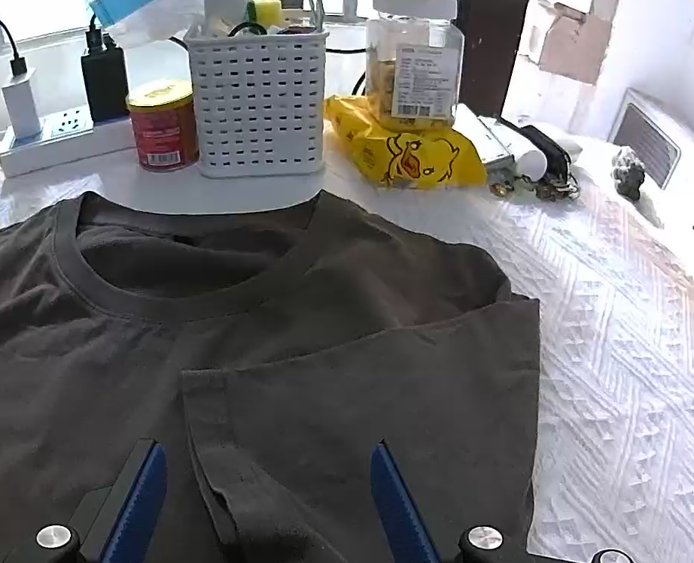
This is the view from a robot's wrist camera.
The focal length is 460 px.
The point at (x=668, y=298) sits 30 centimetres from the camera.
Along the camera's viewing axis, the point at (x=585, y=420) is 22 centimetres out.
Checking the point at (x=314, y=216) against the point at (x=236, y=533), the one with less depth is the point at (x=236, y=533).
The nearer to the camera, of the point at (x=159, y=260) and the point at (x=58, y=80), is the point at (x=159, y=260).
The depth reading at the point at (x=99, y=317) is 23 centimetres.
